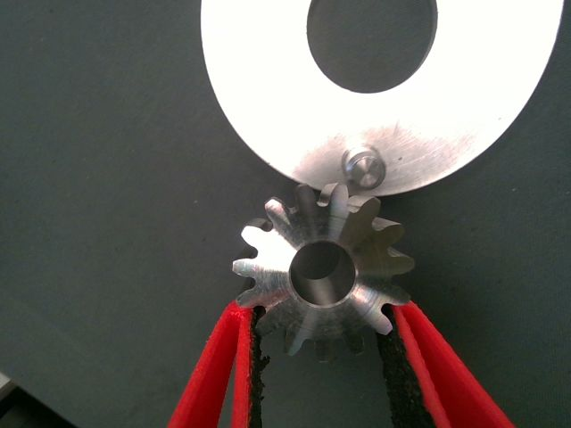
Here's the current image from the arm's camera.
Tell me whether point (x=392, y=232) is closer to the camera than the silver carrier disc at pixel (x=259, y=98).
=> yes
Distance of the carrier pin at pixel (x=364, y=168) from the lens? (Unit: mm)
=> 122 mm
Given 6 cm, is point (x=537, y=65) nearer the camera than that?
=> no
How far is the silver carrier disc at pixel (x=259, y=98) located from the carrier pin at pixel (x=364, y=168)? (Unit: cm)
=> 5.6 cm
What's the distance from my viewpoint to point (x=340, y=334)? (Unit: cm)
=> 8.1 cm
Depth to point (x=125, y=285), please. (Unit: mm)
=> 185 mm
